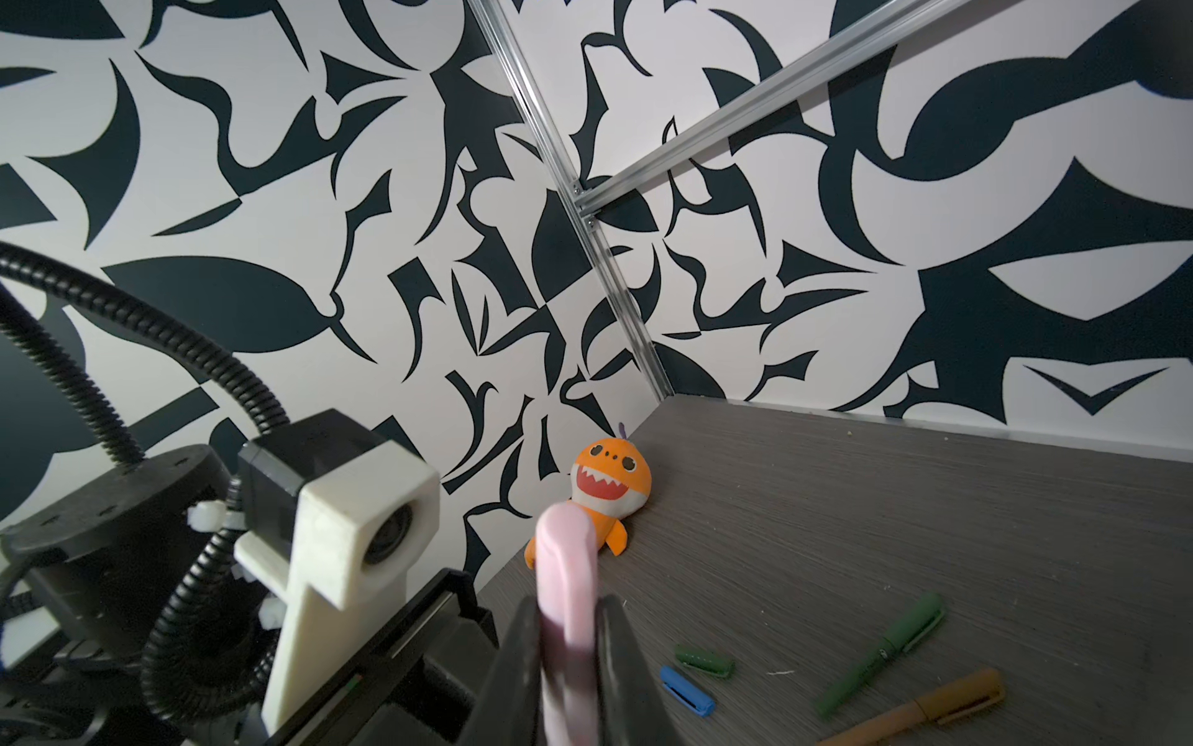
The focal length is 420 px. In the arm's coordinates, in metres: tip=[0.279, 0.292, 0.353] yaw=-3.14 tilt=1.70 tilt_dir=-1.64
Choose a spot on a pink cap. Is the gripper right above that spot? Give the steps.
Pink cap: pixel (563, 561)
Spot straight below the gripper: (565, 615)
Error right in the image: about 0.009 m
Error up in the image: about -0.006 m, after correcting for the viewing angle (in raw pixels, the point is above the landing spot)
Image right, in the arm's axes = (cos(yaw), sin(yaw)) = (cos(-3.14), sin(-3.14)) = (-1.000, -0.002)
Image up, in the arm's axes = (-sin(yaw), cos(yaw)) = (0.002, -1.000)
Move = error right * image right + error up * image up = 0.009 * (-1.000, -0.002) + (-0.006) * (0.002, -1.000) = (-0.009, 0.006) m
Goal = tip + move = (0.279, 0.292) + (-0.009, 0.006) = (0.270, 0.298) m
Distance to move = sqrt((-0.009)^2 + 0.006^2) = 0.011 m
Lined up (within 0.02 m)? 0.011 < 0.02, so yes
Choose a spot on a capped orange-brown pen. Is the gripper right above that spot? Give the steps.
Capped orange-brown pen: pixel (924, 710)
Spot straight below the gripper: (565, 615)
Error right in the image: about 0.120 m
Error up in the image: about 0.137 m, after correcting for the viewing angle (in raw pixels, the point is below the landing spot)
Image right, in the arm's axes = (cos(yaw), sin(yaw)) = (cos(-3.14), sin(-3.14)) = (-1.000, -0.002)
Image up, in the arm's axes = (-sin(yaw), cos(yaw)) = (0.002, -1.000)
Move = error right * image right + error up * image up = 0.120 * (-1.000, -0.002) + 0.137 * (0.002, -1.000) = (-0.120, -0.137) m
Goal = tip + move = (0.279, 0.292) + (-0.120, -0.137) = (0.159, 0.155) m
Distance to move = sqrt((-0.120)^2 + (-0.137)^2) = 0.182 m
Lined up (within 0.02 m)? 0.182 >= 0.02, so no
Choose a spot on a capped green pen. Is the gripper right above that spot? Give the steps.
Capped green pen: pixel (883, 651)
Spot straight below the gripper: (565, 615)
Error right in the image: about 0.122 m
Error up in the image: about 0.180 m, after correcting for the viewing angle (in raw pixels, the point is below the landing spot)
Image right, in the arm's axes = (cos(yaw), sin(yaw)) = (cos(-3.14), sin(-3.14)) = (-1.000, -0.002)
Image up, in the arm's axes = (-sin(yaw), cos(yaw)) = (0.002, -1.000)
Move = error right * image right + error up * image up = 0.122 * (-1.000, -0.002) + 0.180 * (0.002, -1.000) = (-0.122, -0.180) m
Goal = tip + move = (0.279, 0.292) + (-0.122, -0.180) = (0.157, 0.112) m
Distance to move = sqrt((-0.122)^2 + (-0.180)^2) = 0.217 m
Lined up (within 0.02 m)? 0.217 >= 0.02, so no
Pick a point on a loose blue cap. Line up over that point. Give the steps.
Loose blue cap: pixel (688, 691)
Spot straight below the gripper: (565, 615)
Error right in the image: about -0.043 m, after correcting for the viewing angle (in raw pixels, the point is right of the landing spot)
Error up in the image: about 0.207 m, after correcting for the viewing angle (in raw pixels, the point is below the landing spot)
Image right, in the arm's axes = (cos(yaw), sin(yaw)) = (cos(-3.14), sin(-3.14)) = (-1.000, -0.002)
Image up, in the arm's axes = (-sin(yaw), cos(yaw)) = (0.002, -1.000)
Move = error right * image right + error up * image up = -0.043 * (-1.000, -0.002) + 0.207 * (0.002, -1.000) = (0.043, -0.207) m
Goal = tip + move = (0.279, 0.292) + (0.043, -0.207) = (0.322, 0.085) m
Distance to move = sqrt(0.043^2 + (-0.207)^2) = 0.211 m
Lined up to begin with (within 0.02 m)? 0.211 >= 0.02, so no
